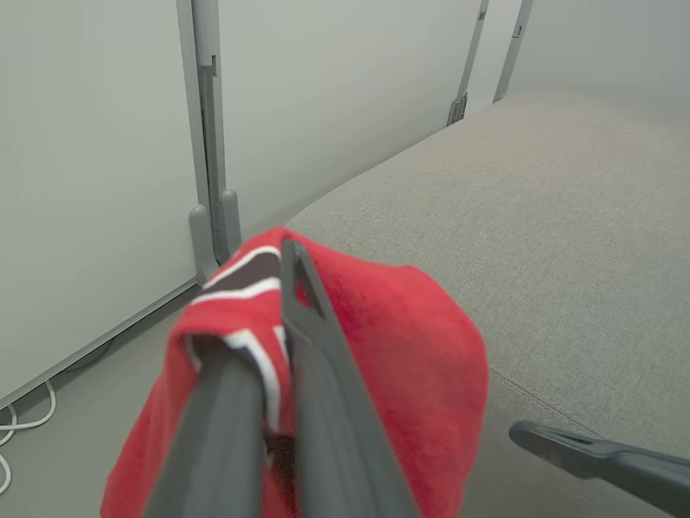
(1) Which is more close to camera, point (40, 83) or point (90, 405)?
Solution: point (40, 83)
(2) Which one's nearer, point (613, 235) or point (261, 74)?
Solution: point (613, 235)
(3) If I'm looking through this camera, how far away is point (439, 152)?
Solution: roughly 74.2 cm
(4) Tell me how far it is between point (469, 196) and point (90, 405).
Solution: roughly 70.2 cm
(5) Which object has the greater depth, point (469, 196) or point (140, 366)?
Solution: point (140, 366)
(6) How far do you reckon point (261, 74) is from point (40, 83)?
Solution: roughly 38.4 cm
